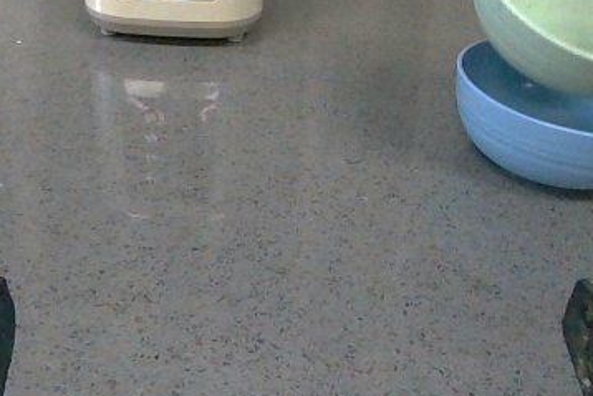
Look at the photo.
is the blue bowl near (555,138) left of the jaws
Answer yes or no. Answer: No.
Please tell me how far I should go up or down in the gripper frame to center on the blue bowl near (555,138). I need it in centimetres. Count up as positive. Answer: -8.9
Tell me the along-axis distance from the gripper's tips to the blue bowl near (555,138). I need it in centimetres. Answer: 22.3
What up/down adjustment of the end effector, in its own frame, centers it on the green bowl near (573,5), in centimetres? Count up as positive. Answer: -4.8
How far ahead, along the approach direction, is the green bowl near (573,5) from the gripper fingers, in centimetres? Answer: 32.0
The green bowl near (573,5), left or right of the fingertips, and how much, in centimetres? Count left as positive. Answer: -20.8
